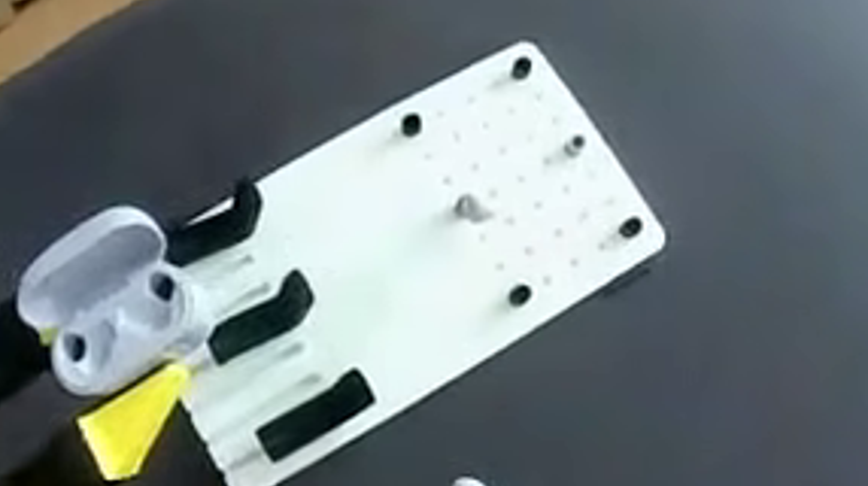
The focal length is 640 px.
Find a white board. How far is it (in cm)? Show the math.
Pixel: (414, 271)
Endpoints: (319, 149), (457, 377)
Size in pixels = √((457 - 319)² + (377 - 149)²) = 267 px
Real size ≈ 15.9 cm
Distance from the camera = focal length · real size / size in pixels = 640 · 15.9 / 267 = 38.1 cm
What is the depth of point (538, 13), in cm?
40.2
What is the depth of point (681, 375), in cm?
37.5
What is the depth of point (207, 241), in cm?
33.5
